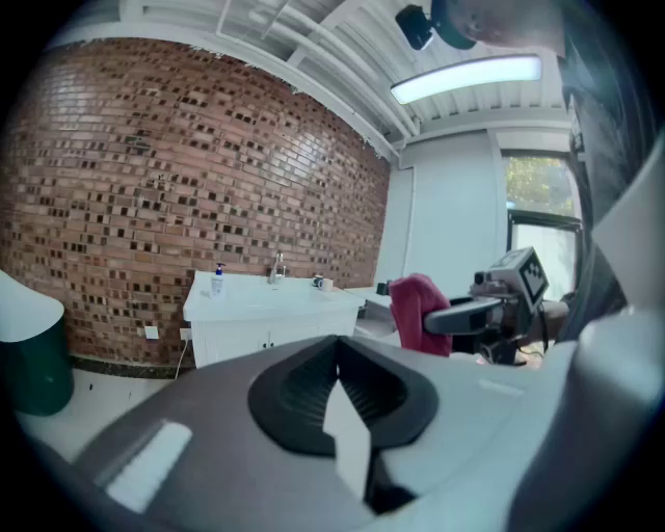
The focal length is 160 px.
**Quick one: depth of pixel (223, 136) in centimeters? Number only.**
72.7

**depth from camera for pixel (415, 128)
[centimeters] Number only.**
142.7

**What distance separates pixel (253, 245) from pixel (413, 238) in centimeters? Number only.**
165.4

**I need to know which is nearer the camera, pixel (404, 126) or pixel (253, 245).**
pixel (253, 245)

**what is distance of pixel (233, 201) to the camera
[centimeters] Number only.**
86.9

